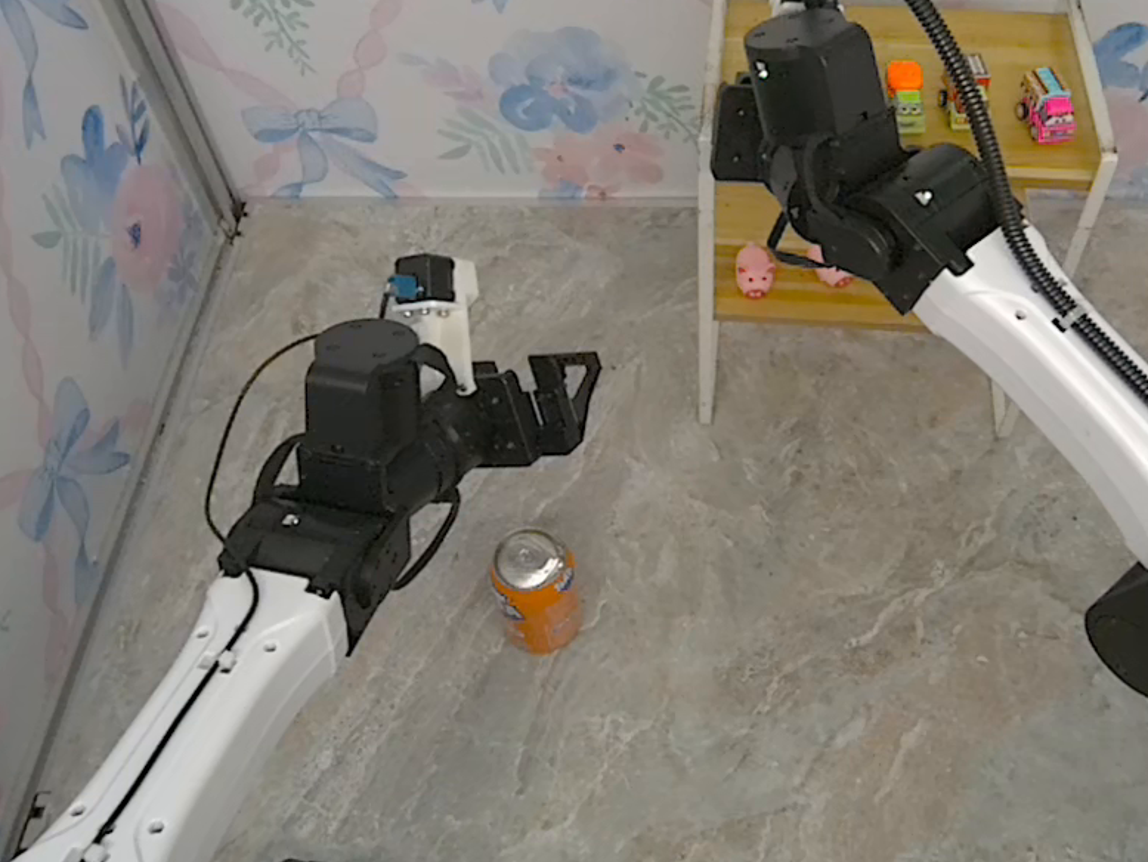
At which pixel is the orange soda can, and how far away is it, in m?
(534, 577), 0.832 m
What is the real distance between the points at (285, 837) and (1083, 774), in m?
0.608
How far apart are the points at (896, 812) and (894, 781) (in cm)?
2.3
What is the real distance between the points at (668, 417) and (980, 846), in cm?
44.8
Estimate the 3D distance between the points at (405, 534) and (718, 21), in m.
0.476
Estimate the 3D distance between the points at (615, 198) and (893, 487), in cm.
46.9
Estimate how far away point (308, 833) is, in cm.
82.4
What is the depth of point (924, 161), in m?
0.593
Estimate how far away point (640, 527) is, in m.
0.985
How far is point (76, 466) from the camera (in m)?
0.980
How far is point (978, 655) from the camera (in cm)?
91.1
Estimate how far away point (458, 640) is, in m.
0.922
